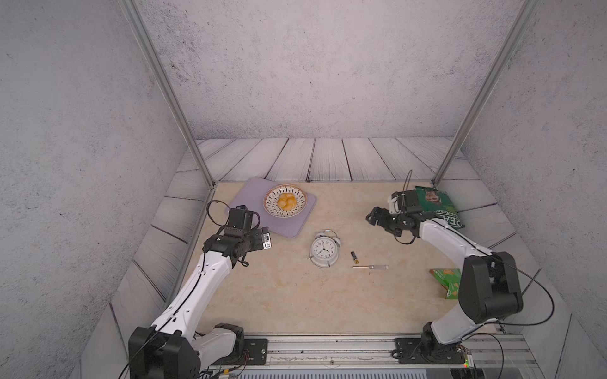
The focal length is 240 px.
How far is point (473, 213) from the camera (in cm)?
100.8
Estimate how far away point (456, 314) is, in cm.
55.5
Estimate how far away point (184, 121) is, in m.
0.99
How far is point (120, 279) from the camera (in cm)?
68.3
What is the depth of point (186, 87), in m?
0.91
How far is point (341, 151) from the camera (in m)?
1.13
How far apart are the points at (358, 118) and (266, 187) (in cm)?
55.3
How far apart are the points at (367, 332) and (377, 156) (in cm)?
75.3
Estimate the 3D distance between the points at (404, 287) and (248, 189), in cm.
83.7
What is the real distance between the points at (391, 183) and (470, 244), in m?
0.75
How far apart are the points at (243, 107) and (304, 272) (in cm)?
70.2
